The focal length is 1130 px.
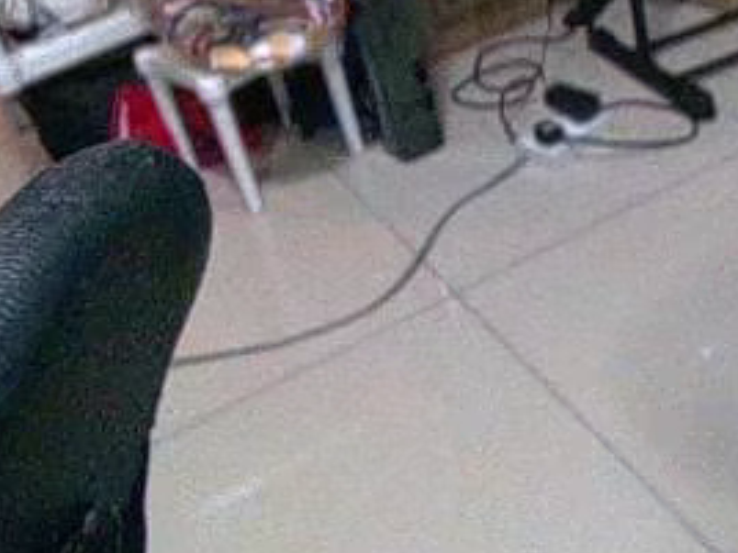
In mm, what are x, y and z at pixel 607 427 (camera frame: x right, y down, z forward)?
(269, 169, 1268)

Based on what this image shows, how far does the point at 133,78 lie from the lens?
1.945 meters

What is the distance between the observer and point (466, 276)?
155.0 cm

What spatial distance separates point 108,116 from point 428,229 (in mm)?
645

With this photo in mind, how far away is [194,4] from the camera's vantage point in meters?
1.647

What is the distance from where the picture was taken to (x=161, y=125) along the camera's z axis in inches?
74.91

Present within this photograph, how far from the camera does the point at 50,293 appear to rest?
71 mm

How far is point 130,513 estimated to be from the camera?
0.281 ft

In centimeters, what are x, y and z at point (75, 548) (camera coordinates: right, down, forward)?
(-1.8, 1.7, 7.3)

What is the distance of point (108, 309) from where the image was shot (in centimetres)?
7.5

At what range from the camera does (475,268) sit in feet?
5.130

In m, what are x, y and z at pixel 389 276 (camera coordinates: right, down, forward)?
(0.033, -0.001, 1.597)

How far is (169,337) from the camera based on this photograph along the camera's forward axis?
0.091m
